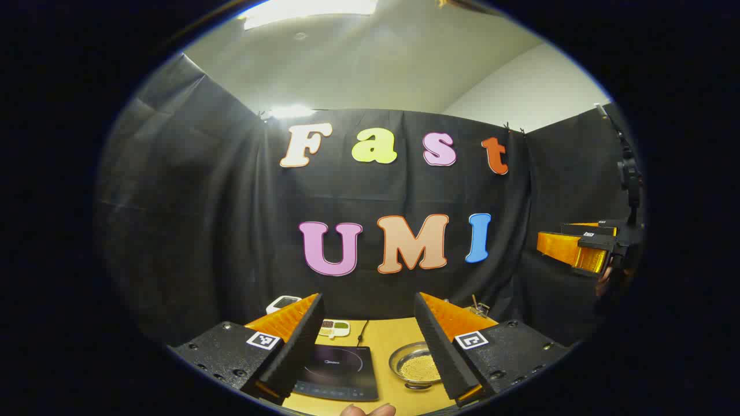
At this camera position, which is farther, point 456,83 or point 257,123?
point 456,83

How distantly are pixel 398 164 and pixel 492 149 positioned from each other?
601 mm

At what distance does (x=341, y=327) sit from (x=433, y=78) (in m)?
2.294

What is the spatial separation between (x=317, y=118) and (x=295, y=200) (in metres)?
0.523

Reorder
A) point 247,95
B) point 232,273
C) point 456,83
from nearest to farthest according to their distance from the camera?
1. point 232,273
2. point 247,95
3. point 456,83

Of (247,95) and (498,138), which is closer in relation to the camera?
(498,138)

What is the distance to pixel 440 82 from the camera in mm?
1311

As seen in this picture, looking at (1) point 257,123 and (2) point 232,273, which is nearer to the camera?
(2) point 232,273

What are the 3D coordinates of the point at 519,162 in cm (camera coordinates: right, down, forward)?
(94.3, -35.2, 85.0)

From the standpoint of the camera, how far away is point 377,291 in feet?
2.646

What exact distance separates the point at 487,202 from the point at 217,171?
135.7cm

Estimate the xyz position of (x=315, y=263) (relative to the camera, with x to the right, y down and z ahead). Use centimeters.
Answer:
(-25.5, 27.3, 80.6)

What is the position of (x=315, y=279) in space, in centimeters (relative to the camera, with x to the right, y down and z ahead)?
(-26.2, 37.2, 80.3)

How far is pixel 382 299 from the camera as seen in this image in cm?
80.6

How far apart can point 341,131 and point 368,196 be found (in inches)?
16.11

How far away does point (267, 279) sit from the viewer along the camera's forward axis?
79.1cm

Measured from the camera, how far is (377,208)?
2.698 feet

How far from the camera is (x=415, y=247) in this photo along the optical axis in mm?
812

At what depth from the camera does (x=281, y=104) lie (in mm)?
1151

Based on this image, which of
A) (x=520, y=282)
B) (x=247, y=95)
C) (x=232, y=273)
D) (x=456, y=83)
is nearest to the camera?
(x=232, y=273)

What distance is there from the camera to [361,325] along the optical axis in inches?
28.74

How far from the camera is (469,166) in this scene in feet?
2.763

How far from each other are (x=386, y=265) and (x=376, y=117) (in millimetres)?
852
